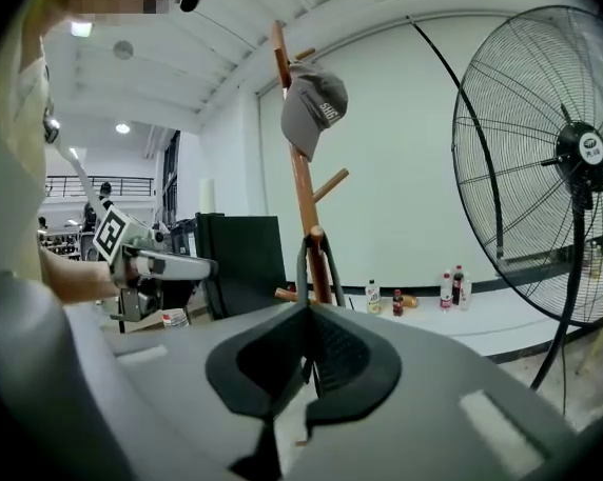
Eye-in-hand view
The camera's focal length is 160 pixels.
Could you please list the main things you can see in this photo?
I can see a wooden coat stand, a cap, a large fan, several bottles, a black-and-white marker and parts of grippers.
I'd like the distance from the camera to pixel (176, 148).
Close to 3.42 m.
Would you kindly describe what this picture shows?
A wide-angle view from a gripper shows a wooden stand with a cap hanging on it in a bright indoor space, with a large fan on the right and bottles on a low ledge behind.
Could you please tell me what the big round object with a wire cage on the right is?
It is a large electric fan.
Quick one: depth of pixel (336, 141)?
Somewhere near 1.03 m.
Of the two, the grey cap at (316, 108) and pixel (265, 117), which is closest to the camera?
The grey cap at (316, 108), by the look of it.
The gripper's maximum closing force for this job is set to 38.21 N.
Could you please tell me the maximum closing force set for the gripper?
The maximum closing force is set to 38.21 N.
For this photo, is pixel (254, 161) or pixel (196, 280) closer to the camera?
Closer: pixel (196, 280)
